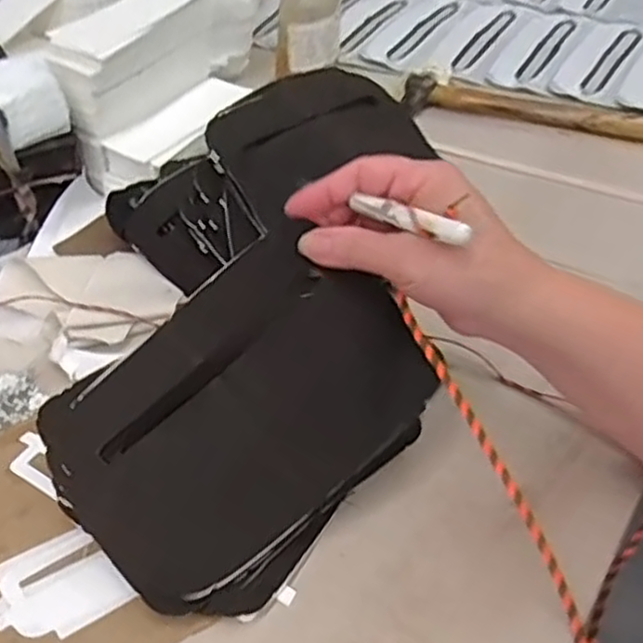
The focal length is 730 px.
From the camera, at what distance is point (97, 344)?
0.485 m

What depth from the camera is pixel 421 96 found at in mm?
744

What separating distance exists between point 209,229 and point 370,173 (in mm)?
165

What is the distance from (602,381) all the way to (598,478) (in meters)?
0.071

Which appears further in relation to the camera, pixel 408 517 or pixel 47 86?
pixel 47 86

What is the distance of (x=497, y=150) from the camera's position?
69.2 cm

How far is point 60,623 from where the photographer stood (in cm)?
33.9

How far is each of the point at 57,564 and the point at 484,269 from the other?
0.264 metres

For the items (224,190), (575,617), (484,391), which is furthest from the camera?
(224,190)

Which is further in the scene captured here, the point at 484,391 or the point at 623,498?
the point at 484,391

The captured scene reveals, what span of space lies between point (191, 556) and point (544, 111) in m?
0.548

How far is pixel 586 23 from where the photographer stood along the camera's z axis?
2.895ft

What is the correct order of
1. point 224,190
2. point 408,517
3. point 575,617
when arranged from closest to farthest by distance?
point 575,617 < point 408,517 < point 224,190

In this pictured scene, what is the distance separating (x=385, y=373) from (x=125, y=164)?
32.8cm

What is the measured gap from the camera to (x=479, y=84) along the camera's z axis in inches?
30.60

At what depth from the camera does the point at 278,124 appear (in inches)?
21.66

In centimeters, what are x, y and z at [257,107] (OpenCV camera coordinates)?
(-4.9, -15.5, 54.5)

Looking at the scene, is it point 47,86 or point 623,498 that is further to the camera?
point 47,86

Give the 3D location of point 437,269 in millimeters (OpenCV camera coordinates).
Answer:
(54, -24, 369)

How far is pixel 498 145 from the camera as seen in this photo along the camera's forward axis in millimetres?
699

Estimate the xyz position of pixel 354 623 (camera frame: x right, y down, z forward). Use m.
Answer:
(0.015, 0.147, 0.350)

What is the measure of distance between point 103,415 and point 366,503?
153 mm

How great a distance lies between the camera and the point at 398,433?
384 mm
